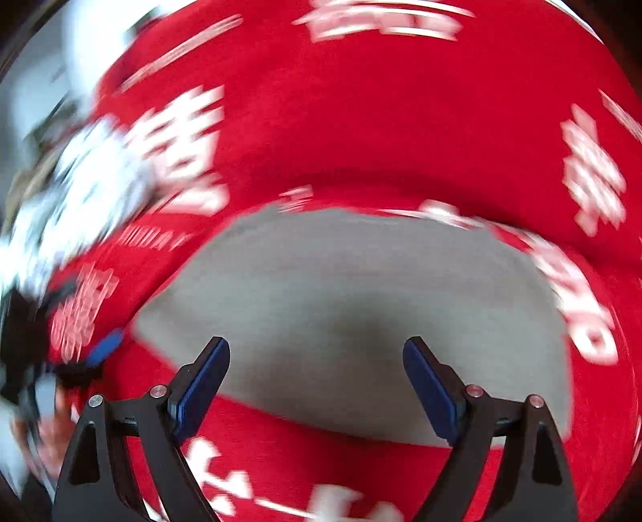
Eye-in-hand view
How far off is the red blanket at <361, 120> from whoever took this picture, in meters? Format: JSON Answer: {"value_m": 0.296}
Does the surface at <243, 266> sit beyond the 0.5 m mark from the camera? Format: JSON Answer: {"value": false}
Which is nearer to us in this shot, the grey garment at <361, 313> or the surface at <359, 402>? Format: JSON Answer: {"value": "surface at <359, 402>"}
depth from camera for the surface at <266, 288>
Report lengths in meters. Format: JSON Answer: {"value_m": 0.253}
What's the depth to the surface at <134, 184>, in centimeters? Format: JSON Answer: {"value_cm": 43.3}
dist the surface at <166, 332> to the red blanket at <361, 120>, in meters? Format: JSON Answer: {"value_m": 0.360}
